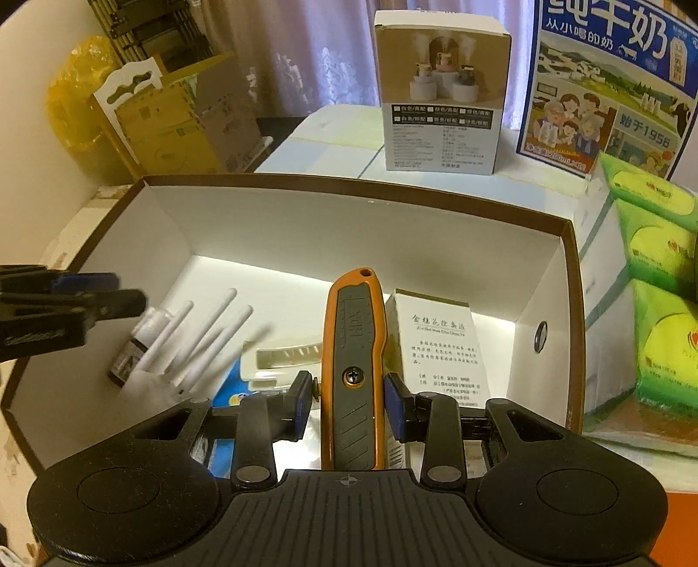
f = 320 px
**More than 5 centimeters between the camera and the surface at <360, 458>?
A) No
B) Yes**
B) Yes

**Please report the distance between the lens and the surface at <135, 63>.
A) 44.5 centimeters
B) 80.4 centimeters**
B) 80.4 centimeters

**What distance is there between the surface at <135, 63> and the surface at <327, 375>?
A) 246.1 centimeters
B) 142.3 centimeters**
B) 142.3 centimeters

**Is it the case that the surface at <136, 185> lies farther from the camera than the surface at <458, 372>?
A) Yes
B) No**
A) Yes

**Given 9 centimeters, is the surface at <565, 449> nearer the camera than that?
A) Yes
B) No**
A) Yes

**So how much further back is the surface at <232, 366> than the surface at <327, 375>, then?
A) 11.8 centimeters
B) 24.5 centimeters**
A) 11.8 centimeters

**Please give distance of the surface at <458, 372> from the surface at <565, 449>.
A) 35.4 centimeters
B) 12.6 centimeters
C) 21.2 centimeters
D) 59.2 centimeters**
B) 12.6 centimeters

